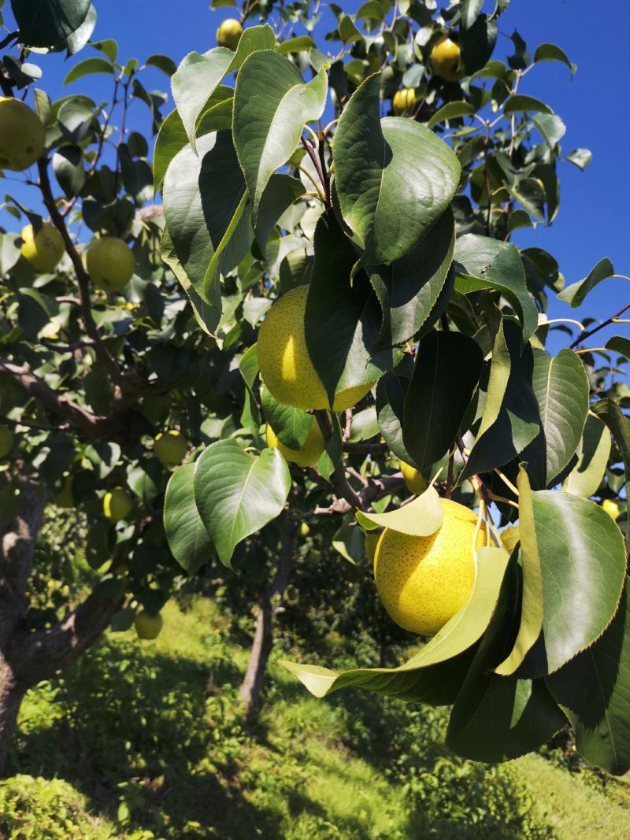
Prompt: Which has the larger depth value, the brown branch seen at (80,275) or the tree trunk seen at (265,627)?
Response: the tree trunk

Prompt: How wide is the ripe yellow pear seen at (428,571), for grasping purposes?
Response: 68 mm

Prompt: To grasp the unripe green fruit seen at (110,264), what opening width is needed?
Response: 74 mm

Prompt: I'm trying to figure out if the ripe yellow pear seen at (428,571) or the green leaf seen at (430,652) is closer to the camera. Which?
Response: the green leaf

